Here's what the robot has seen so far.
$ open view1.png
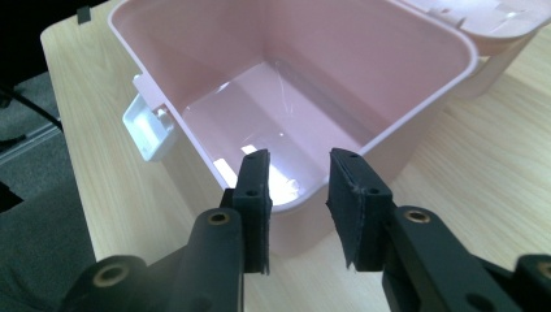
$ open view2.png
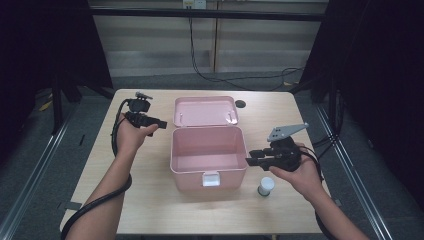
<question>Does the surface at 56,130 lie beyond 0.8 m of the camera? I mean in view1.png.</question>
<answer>Yes.</answer>
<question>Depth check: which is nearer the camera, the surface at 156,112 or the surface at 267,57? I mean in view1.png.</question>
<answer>The surface at 156,112.</answer>
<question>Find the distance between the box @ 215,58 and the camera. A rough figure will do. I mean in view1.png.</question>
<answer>Approx. 0.31 m.</answer>
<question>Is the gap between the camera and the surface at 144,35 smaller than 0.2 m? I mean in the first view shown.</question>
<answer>No.</answer>
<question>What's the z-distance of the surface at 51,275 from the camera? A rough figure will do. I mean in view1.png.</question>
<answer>Approx. 0.33 m.</answer>
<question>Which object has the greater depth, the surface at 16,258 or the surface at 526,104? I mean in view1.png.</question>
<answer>The surface at 16,258.</answer>
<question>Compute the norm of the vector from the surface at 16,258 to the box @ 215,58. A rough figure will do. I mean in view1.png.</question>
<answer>Approx. 0.33 m.</answer>
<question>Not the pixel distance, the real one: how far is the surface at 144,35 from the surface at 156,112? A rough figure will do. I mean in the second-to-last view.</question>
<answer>Approx. 0.13 m.</answer>
